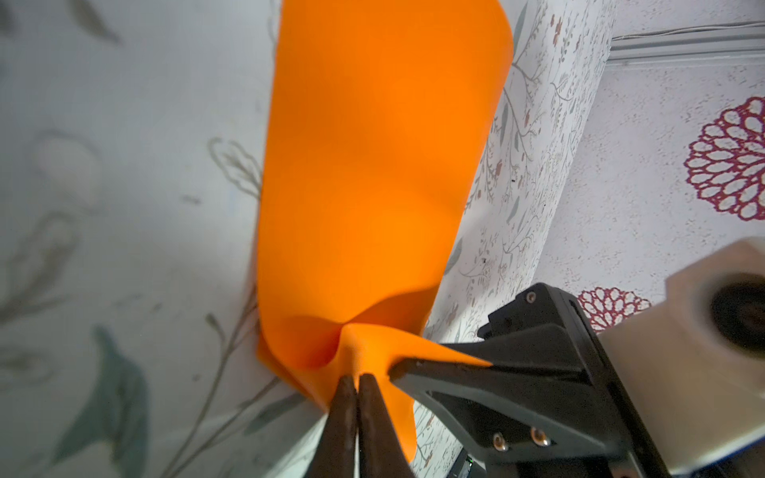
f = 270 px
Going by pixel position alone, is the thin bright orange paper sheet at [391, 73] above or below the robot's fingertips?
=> The thin bright orange paper sheet at [391, 73] appears above the robot's fingertips in the picture.
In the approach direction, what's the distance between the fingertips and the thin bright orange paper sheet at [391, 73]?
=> Roughly 18 millimeters ahead of the tips.
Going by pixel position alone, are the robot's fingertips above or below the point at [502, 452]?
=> The robot's fingertips appear above the point at [502, 452] in the picture.
